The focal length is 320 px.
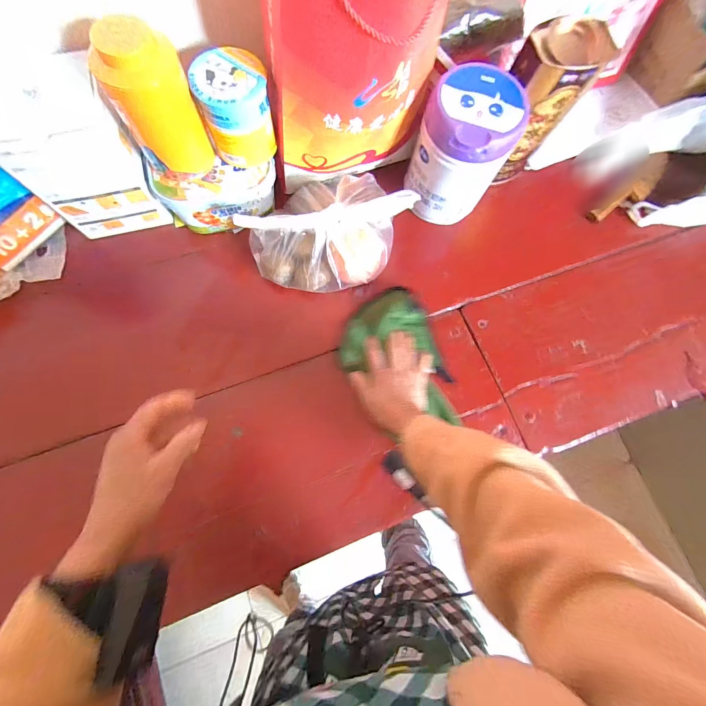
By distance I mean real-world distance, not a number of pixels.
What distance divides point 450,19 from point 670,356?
24.40 inches

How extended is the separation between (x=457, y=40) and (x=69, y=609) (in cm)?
76.1

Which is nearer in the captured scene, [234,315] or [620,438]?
[234,315]

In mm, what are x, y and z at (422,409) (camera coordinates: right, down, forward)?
(103, 83, 478)

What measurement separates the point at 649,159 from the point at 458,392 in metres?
0.604

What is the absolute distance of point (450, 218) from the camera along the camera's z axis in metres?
0.562

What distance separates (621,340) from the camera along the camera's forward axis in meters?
0.545

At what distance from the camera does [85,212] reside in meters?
0.492

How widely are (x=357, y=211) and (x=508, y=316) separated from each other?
1.004 ft

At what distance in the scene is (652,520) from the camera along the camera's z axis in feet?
3.763

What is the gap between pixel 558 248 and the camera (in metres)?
0.696

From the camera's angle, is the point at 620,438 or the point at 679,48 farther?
the point at 620,438

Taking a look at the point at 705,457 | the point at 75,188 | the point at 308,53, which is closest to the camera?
the point at 308,53

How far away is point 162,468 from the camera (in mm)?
291

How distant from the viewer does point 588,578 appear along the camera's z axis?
20.6 cm

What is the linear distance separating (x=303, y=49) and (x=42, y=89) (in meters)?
0.327

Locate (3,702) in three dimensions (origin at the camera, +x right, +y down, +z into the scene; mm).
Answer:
(-214, 214, 199)

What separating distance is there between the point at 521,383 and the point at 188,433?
0.478 meters

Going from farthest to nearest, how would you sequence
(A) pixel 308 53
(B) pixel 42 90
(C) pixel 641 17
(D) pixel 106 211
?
(C) pixel 641 17 → (D) pixel 106 211 → (B) pixel 42 90 → (A) pixel 308 53

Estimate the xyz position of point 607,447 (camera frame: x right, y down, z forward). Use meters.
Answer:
(0.943, 0.349, 1.205)

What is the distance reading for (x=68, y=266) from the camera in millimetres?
536

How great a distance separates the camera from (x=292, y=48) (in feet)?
1.138

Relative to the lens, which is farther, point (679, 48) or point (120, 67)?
point (679, 48)
